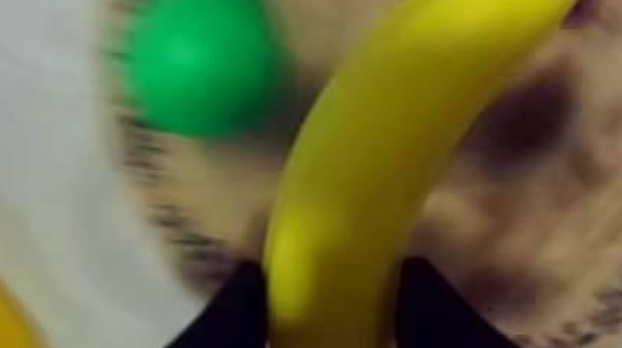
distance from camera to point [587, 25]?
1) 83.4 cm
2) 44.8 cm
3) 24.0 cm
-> 3
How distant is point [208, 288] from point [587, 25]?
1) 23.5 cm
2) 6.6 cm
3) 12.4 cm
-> 1
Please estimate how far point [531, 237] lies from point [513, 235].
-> 0.9 cm
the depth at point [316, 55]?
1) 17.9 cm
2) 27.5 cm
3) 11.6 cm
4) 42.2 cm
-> 2
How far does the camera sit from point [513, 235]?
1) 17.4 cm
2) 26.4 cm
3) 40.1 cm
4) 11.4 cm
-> 2
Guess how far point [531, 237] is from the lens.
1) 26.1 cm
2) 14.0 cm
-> 1
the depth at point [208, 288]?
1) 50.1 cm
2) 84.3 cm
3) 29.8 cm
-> 3
